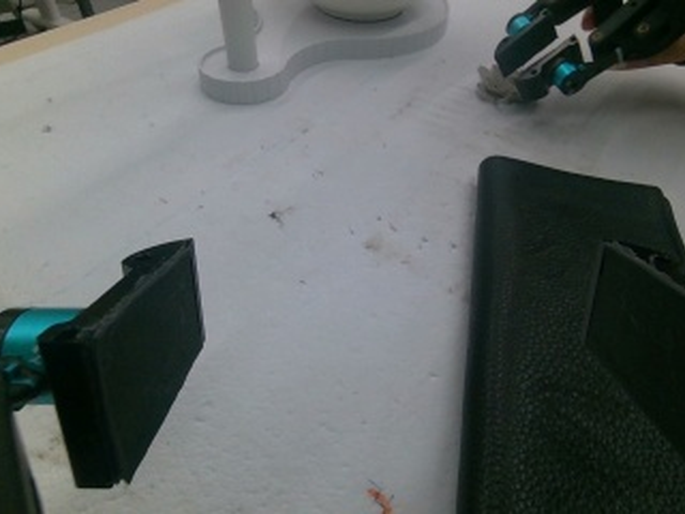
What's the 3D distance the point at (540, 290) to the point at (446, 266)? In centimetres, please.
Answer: 4
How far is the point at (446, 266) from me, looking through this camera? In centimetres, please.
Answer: 22
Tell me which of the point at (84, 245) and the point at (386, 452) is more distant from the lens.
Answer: point at (84, 245)
